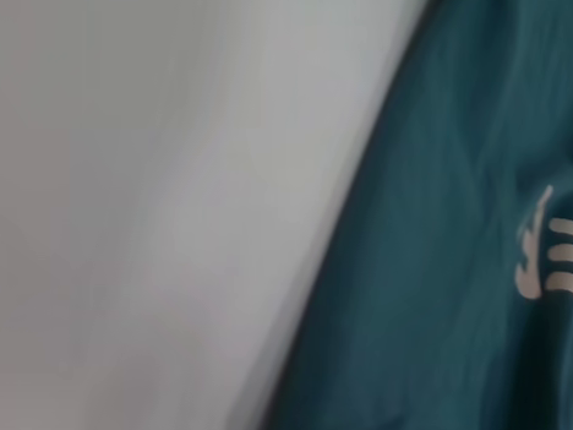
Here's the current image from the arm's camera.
Query: Camera distance of the lettering at (571, 254)? I need it in millimetres.
Result: 423
Query: what's the gap in depth from the spot at pixel (517, 228) to the spot at pixel (568, 4)
I need it in millimetres.
Result: 86
Query: From the camera, how far is the spot at pixel (134, 81)? I need it in millimetres.
Result: 163
Query: Check: the shirt at (489, 237) nearer than 680mm to camera? (yes/no)
Result: Yes
Query: What distance separates the spot at pixel (280, 364) from the camera? I need it in millimetres.
Result: 221
